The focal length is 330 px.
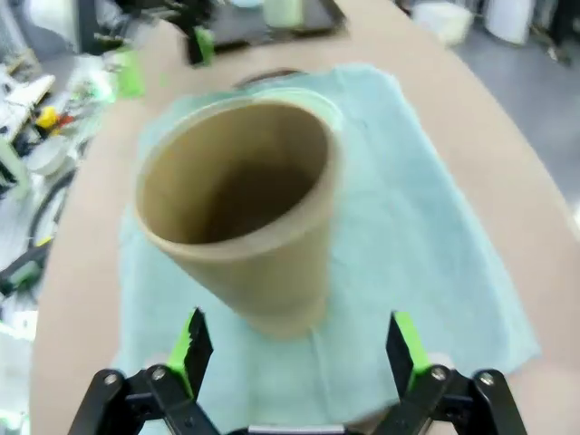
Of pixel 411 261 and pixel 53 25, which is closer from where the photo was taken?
pixel 411 261

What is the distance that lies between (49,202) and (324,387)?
686mm

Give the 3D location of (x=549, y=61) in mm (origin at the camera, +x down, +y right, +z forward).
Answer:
(-1476, 2295, 2032)

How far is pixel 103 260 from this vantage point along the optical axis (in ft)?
1.003

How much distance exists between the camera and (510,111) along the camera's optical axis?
5.480ft

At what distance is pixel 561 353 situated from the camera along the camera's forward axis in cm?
19.6

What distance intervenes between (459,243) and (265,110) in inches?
7.87

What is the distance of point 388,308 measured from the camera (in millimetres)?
241

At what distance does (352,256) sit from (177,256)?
185 millimetres

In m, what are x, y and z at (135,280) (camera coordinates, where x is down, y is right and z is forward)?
(0.052, -0.150, 0.284)

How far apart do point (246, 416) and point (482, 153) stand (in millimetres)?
348

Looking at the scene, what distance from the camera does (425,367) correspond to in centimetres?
8.7

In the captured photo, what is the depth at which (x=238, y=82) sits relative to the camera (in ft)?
1.489

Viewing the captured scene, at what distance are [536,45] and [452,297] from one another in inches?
135.66

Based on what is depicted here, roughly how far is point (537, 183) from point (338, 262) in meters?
0.247

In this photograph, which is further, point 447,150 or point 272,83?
point 272,83

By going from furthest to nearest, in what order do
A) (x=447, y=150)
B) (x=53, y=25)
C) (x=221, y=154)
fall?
(x=53, y=25)
(x=447, y=150)
(x=221, y=154)

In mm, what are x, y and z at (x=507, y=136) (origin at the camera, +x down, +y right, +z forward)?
(-110, 263, 334)

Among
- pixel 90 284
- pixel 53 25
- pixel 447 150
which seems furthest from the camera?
pixel 53 25

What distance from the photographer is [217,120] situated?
5.83 inches

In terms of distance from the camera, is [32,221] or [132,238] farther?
[32,221]

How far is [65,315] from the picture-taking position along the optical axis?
0.899ft

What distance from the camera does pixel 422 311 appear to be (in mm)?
234
